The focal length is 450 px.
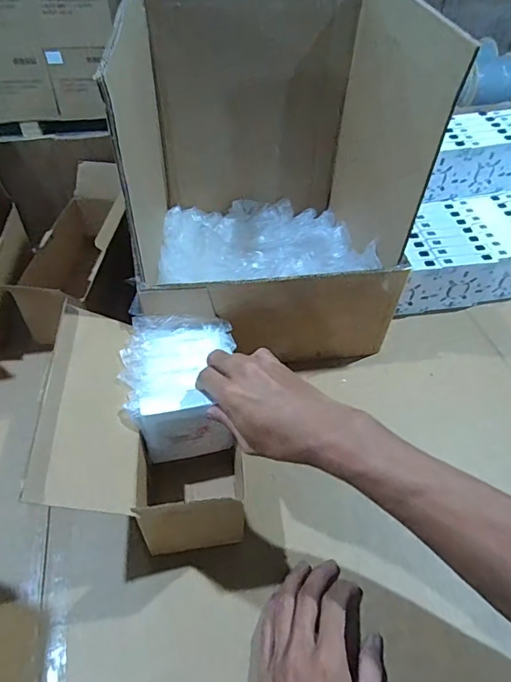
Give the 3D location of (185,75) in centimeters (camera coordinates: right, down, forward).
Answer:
(-9.3, -35.4, 58.4)

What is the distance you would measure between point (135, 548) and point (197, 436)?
12.1cm

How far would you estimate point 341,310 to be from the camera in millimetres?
546

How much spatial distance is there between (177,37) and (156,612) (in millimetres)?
635

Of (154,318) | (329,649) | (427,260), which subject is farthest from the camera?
(427,260)

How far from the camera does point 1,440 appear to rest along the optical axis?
504mm

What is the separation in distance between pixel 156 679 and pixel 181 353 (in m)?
0.28

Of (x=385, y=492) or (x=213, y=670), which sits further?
(x=213, y=670)

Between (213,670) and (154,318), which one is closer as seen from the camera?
(213,670)

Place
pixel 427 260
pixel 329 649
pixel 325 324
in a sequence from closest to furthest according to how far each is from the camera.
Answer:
1. pixel 329 649
2. pixel 325 324
3. pixel 427 260

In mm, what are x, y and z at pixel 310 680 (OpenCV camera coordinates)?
(39, 245, 338)

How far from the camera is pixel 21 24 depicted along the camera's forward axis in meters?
2.10

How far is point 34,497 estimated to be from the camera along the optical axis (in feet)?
1.10

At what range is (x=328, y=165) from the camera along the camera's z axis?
71.6 cm

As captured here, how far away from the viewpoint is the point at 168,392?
0.44 m

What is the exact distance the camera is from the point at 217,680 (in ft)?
1.25

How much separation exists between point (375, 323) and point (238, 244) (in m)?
0.24

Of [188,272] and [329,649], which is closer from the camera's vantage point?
[329,649]

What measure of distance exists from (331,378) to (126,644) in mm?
357

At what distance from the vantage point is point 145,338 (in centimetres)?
48.3

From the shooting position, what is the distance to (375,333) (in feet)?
1.89

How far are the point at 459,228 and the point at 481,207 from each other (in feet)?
0.25

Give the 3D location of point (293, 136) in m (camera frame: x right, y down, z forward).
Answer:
(0.058, -0.313, 0.680)
